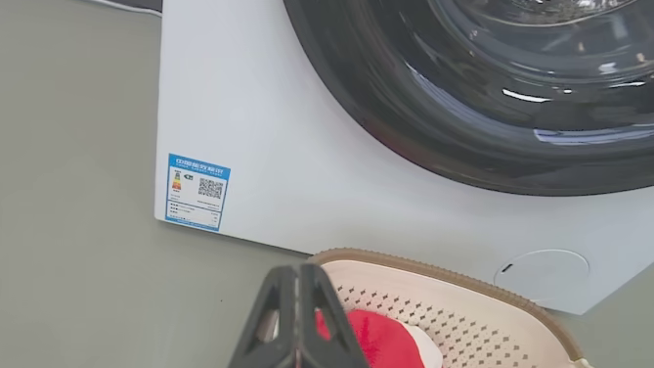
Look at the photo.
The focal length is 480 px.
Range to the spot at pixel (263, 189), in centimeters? 50.3 centimeters.
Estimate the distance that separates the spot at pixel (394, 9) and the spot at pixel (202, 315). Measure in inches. 14.1 inches.
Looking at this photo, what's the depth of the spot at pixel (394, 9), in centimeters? 35.9 centimeters.
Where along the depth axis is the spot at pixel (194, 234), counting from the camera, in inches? 22.7 inches.
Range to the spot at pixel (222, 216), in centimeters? 53.6 centimeters.
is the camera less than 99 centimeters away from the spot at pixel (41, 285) Yes.
